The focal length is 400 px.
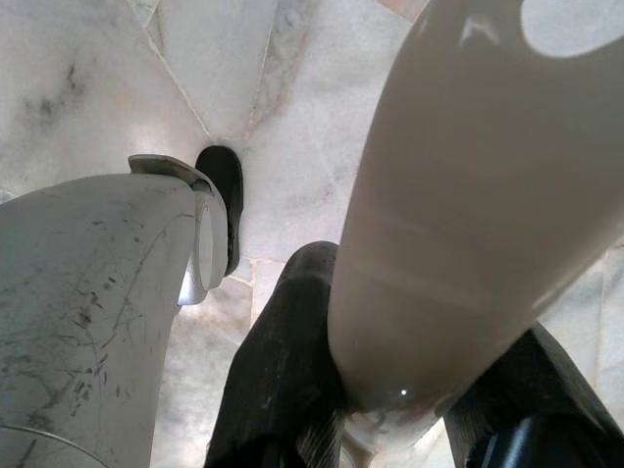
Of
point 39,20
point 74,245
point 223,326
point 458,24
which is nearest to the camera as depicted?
point 458,24

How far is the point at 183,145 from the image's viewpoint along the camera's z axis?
1.989 ft

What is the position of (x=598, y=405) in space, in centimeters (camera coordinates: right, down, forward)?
(4.7, 2.8, 6.5)

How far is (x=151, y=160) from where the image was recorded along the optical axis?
228 mm

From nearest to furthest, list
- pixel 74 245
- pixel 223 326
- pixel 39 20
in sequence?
pixel 74 245 → pixel 39 20 → pixel 223 326

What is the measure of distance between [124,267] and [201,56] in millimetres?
521

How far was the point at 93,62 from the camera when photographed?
563 mm

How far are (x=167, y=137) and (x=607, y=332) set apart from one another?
83.8 centimetres

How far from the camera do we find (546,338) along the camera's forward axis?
7.6 cm

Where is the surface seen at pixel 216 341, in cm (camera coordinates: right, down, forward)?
(-16.8, 19.0, 70.3)

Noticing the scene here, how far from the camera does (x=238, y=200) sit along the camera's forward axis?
62.2 centimetres

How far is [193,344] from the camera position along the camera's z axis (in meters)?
0.70

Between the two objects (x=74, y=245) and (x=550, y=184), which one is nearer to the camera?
(x=550, y=184)

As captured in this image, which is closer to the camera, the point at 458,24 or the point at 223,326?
the point at 458,24

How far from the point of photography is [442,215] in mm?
66

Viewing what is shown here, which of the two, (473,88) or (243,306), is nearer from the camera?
(473,88)

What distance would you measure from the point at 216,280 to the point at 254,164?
299 mm

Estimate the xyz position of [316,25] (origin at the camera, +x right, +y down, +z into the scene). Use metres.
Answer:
(0.006, -0.301, 0.566)

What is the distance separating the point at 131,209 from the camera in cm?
15.6

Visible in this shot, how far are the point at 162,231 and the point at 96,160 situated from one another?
526mm

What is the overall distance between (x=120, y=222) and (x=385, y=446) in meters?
0.12

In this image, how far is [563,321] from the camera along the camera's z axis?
2.360ft

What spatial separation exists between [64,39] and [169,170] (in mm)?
464
